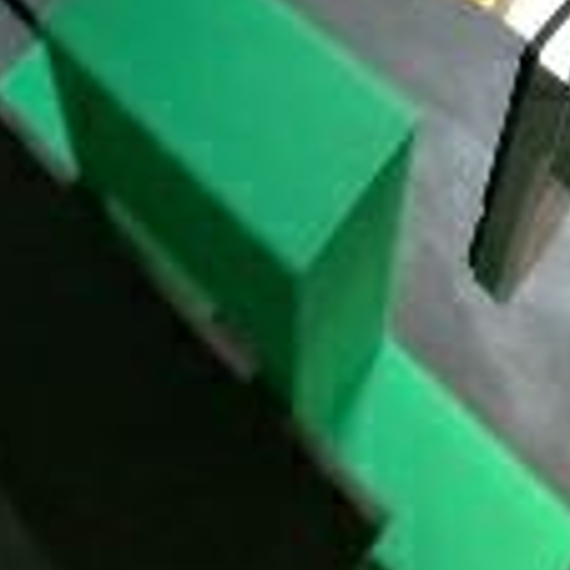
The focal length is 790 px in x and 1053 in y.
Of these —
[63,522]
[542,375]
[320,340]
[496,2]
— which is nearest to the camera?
[320,340]

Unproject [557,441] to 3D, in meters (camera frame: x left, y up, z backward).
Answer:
(-0.122, -0.052, -0.358)

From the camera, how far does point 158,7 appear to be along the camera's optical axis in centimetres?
13.5

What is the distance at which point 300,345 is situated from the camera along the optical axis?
12.8 cm

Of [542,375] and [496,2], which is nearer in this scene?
[542,375]

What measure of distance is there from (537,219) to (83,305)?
0.087 metres

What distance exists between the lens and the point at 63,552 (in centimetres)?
15.8

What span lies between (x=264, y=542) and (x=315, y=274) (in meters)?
0.041

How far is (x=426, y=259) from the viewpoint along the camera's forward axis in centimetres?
39.6

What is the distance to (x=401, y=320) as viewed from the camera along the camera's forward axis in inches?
15.00

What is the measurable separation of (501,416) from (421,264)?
0.069 metres

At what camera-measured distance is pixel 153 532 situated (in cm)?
14.9

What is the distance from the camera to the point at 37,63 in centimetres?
20.4

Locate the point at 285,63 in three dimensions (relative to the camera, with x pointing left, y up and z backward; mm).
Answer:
(0, 28, -130)

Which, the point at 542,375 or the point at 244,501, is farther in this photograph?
the point at 542,375

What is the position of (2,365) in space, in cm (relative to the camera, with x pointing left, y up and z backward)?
(5.9, -1.3, -16.5)

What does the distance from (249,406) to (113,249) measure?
3.6cm

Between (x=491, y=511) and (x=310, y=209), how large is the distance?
0.067 meters

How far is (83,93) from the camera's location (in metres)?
0.136

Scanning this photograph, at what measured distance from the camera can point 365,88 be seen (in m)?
0.128

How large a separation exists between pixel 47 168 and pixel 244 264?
0.184 ft

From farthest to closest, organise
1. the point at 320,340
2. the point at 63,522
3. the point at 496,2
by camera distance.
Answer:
the point at 496,2, the point at 63,522, the point at 320,340
